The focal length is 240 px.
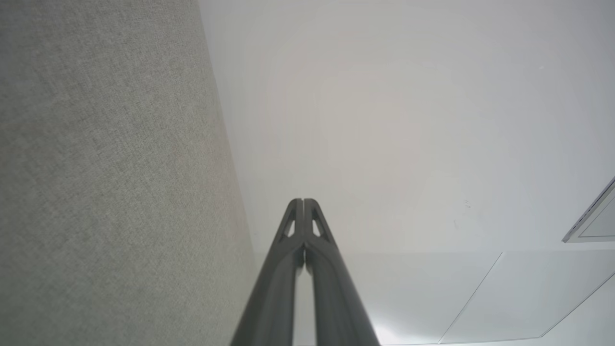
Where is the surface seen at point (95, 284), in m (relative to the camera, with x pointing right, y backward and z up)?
(-0.133, -0.142, -0.077)

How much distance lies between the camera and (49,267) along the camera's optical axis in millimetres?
116

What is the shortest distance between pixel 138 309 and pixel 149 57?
0.674ft

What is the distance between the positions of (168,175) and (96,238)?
0.082 meters

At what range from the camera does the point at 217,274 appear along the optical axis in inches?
12.70

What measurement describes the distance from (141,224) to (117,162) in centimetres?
5.2

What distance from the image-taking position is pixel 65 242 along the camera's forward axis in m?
0.125

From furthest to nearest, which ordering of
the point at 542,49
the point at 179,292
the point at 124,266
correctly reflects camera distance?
the point at 542,49 > the point at 179,292 > the point at 124,266

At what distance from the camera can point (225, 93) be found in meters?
0.516

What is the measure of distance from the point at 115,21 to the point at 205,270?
0.264m

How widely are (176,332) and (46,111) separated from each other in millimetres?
223

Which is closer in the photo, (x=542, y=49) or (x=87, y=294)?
(x=87, y=294)

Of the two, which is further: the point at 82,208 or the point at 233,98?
the point at 233,98

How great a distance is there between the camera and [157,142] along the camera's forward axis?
20.4cm

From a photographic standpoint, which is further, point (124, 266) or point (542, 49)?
point (542, 49)

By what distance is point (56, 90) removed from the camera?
12.2 centimetres

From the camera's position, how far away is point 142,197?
0.184 m

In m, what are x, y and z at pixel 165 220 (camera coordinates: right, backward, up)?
(-0.127, -0.211, -0.051)

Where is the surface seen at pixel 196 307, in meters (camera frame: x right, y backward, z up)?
(-0.125, -0.263, -0.164)

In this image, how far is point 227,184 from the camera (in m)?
0.379

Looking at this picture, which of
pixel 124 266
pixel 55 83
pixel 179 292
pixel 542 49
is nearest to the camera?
pixel 55 83

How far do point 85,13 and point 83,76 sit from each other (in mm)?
40

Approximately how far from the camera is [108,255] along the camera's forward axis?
0.498 feet
